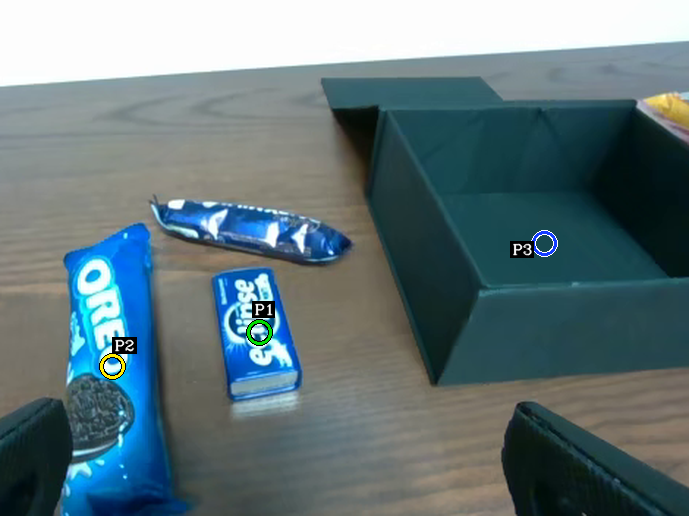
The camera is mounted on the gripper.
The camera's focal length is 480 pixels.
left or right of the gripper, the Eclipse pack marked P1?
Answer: left
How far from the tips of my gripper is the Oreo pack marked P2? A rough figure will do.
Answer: 0.15 m
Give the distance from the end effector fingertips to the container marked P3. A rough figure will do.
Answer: 0.33 m
